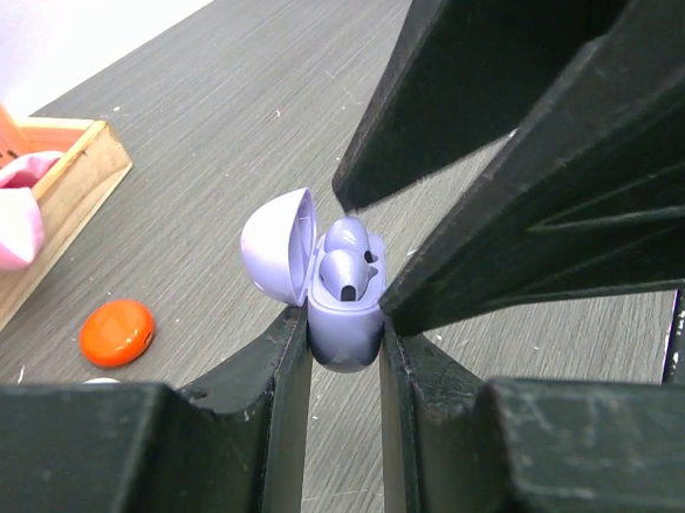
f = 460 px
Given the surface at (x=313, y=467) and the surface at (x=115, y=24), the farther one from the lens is the surface at (x=115, y=24).
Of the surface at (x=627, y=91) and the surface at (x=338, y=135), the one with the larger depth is the surface at (x=338, y=135).
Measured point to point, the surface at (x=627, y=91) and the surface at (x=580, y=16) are 0.067 m apart.
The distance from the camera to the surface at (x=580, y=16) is 0.112 m.
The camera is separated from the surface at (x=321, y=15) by 0.662 m.
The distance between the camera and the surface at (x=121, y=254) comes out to 0.390 m.
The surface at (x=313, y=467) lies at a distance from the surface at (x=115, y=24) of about 0.684 m.
